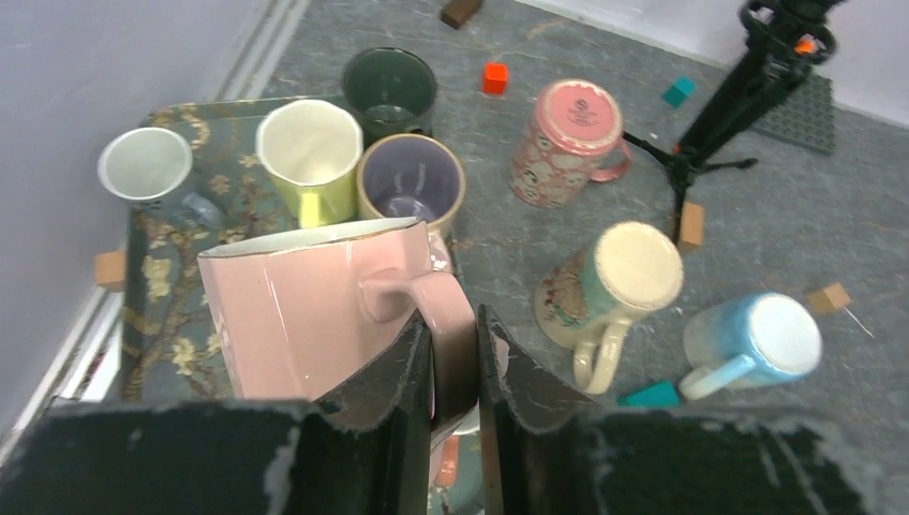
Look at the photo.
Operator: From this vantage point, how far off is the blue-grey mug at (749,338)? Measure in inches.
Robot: approximately 16.1 in
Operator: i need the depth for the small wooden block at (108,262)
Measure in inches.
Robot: approximately 16.6 in
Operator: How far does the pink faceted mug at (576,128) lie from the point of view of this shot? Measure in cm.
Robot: approximately 42.3 cm
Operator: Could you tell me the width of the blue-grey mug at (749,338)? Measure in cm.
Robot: approximately 8.2 cm
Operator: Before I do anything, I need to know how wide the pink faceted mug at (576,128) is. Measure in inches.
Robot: approximately 4.8 in
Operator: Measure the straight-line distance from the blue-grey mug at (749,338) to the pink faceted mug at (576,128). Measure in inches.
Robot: approximately 9.6 in
